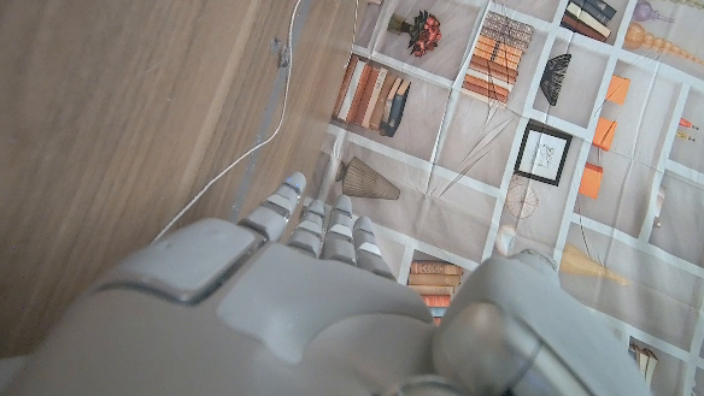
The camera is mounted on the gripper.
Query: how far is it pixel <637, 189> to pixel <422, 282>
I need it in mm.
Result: approx. 481 mm
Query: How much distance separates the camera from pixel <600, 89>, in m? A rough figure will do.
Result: approx. 0.55 m
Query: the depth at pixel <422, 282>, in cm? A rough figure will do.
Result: approx. 53 cm
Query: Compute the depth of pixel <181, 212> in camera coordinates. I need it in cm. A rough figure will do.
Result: approx. 19 cm
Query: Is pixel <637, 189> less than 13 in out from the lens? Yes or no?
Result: no
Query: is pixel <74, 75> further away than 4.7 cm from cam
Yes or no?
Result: yes
